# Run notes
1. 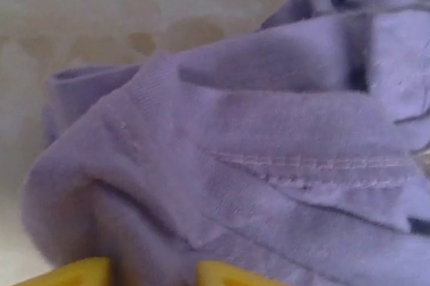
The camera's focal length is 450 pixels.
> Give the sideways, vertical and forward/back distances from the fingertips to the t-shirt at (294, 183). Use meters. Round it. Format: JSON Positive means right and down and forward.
{"right_m": 0.03, "down_m": -0.01, "forward_m": 0.02}
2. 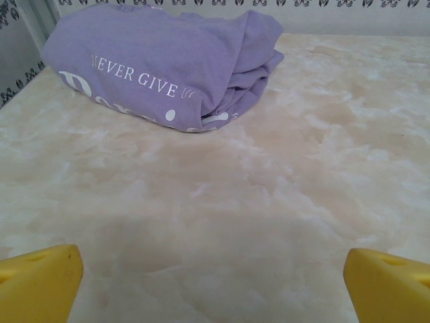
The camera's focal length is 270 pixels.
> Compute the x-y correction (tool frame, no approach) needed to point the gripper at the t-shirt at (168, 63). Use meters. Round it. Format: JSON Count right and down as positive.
{"right_m": -0.04, "down_m": -0.05}
